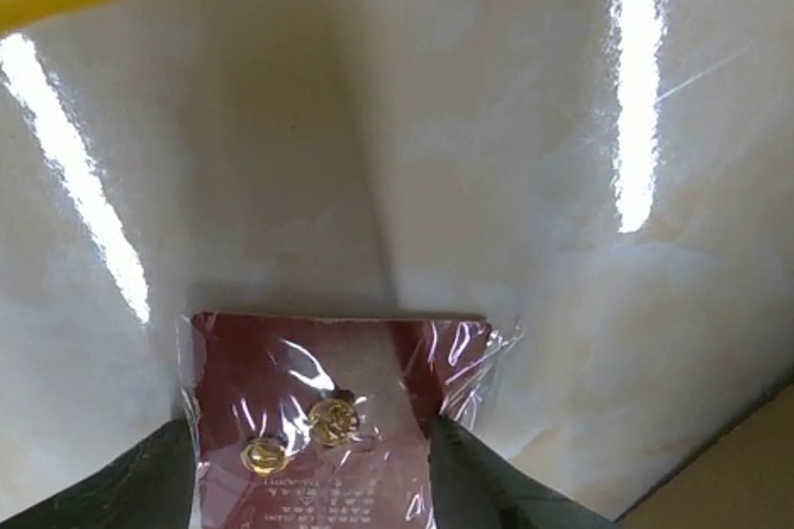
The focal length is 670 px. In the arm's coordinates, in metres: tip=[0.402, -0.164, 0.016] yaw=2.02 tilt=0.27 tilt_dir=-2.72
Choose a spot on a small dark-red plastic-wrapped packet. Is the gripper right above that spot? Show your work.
Small dark-red plastic-wrapped packet: pixel (331, 390)
Spot straight below the gripper: (309, 435)
Offset right in the picture ≈ 0.005 m
Offset up in the picture ≈ 0.014 m
Picture right, in the arm's axes = (cos(yaw), sin(yaw)) = (cos(2.02), sin(2.02)) = (-0.434, 0.901)
Picture up, in the arm's axes = (-sin(yaw), cos(yaw)) = (-0.901, -0.434)
Move = offset right · picture right + offset up · picture up = 0.005 · (-0.434, 0.901) + 0.014 · (-0.901, -0.434) = (-0.015, -0.002) m
Target = tip + move = (0.402, -0.164) + (-0.015, -0.002) = (0.387, -0.166) m
Distance to move = √((-0.015)² + (-0.002)²) = 0.015 m
Lined up (within 0.02 m)? 0.015 < 0.02, so yes
